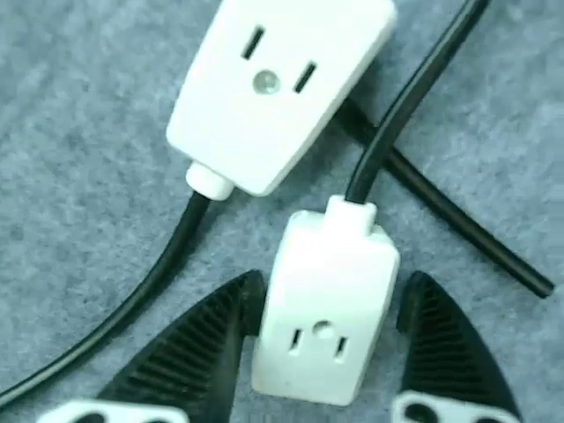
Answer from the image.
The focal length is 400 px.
**Question:** For this image, is the spot at pixel (501, 120) less than 5.6 centimetres away from the camera? Answer yes or no.
**Answer:** no

**Question:** For this image, is the spot at pixel (282, 187) less than 30 centimetres away from the camera? Answer yes or no.
**Answer:** yes

**Question:** For this image, is the spot at pixel (530, 330) less than 20 centimetres away from the camera? Answer yes or no.
**Answer:** yes

**Question:** For this image, is the spot at pixel (511, 240) less than 34 centimetres away from the camera? Answer yes or no.
**Answer:** yes

**Question:** For this image, is the spot at pixel (277, 375) less than 30 centimetres away from the camera? Answer yes or no.
**Answer:** yes

**Question:** For this image, is the spot at pixel (535, 259) less than 20 centimetres away from the camera? Answer yes or no.
**Answer:** yes

**Question:** Quick one: depth of the spot at pixel (340, 321) in cm? Digits only.
**Answer:** 11.5

**Question:** How far is the spot at pixel (282, 187) located from the spot at pixel (340, 321) in cm? Digits only.
**Answer:** 4.7

